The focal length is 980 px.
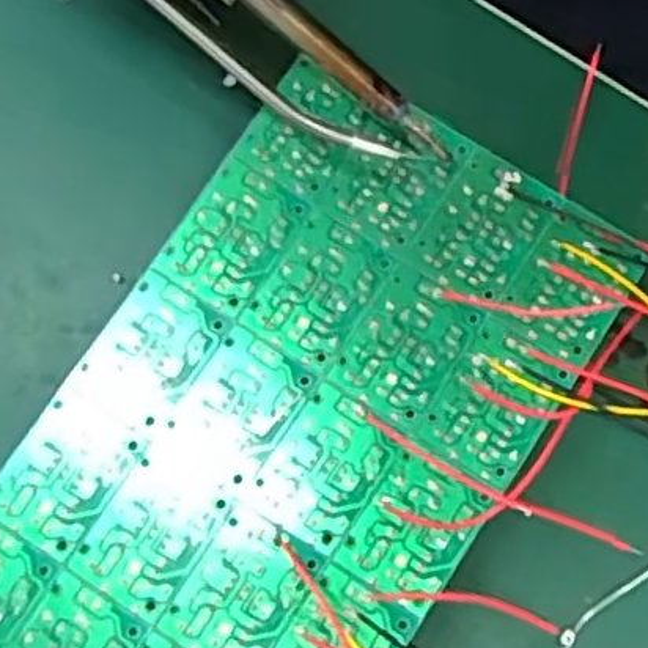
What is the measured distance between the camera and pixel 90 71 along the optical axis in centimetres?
28.0

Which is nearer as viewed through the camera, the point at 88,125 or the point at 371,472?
the point at 371,472

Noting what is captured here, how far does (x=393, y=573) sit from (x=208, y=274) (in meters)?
0.086

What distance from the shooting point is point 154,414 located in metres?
0.241

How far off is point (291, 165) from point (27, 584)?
118 millimetres

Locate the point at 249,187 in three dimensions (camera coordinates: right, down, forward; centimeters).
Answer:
(-1.8, -3.3, 25.1)

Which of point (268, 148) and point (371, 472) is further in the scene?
point (268, 148)

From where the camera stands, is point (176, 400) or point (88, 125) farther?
point (88, 125)

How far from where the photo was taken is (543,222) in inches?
9.43

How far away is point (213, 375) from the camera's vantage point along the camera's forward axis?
0.242 metres

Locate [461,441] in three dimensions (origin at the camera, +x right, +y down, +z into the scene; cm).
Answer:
(3.3, 2.8, 23.0)

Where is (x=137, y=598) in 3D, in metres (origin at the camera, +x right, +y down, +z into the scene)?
(-0.043, 0.064, 0.230)

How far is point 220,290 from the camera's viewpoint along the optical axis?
0.246m

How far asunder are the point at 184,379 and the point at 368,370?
0.044m

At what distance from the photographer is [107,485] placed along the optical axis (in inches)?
9.40

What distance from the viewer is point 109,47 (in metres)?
0.279

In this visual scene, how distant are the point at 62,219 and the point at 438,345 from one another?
10.7 centimetres

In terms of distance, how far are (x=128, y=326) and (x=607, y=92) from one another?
137mm

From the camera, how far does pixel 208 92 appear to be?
0.275m

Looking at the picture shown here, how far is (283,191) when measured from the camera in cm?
25.0

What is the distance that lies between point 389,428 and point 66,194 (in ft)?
0.359
